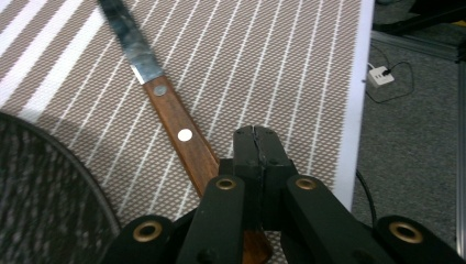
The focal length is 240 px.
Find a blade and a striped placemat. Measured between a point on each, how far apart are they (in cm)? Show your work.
Blade: pixel (146, 68), depth ~ 13.2 cm
Striped placemat: pixel (263, 58), depth ~ 13.9 cm
Offset across the image ~ 6.6 cm
Depth offset = 13.9 - 13.2 = 0.7 cm
Straight-line distance = sqrt(offset across the image**2 + depth offset**2) = sqrt(6.6**2 + 0.7**2) = 6.6 cm
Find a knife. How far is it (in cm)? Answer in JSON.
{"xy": [198, 157], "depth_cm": 9.3}
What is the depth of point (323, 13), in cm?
15.3
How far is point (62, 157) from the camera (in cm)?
9.2
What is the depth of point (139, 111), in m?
0.125
